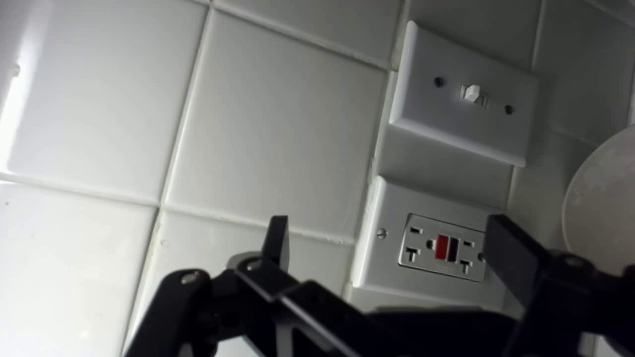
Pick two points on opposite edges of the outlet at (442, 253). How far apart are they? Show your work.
Physical size ≈ 3.3 cm
Endpoints: (439, 273), (449, 223)
Size in the image = √((449 - 439)² + (273 - 223)²) = 51 px
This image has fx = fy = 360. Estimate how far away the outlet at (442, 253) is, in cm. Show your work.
Depth = focal length × physical size / size in the image = 360 × 3.3 / 51 = 23.3 cm
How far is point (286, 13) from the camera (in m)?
0.21
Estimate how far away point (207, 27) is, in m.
0.20
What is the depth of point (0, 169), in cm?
16.7
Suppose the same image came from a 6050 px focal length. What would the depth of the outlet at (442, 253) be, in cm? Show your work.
Depth = focal length × physical size / size in the image = 6050 × 3.3 / 51 = 391.5 cm
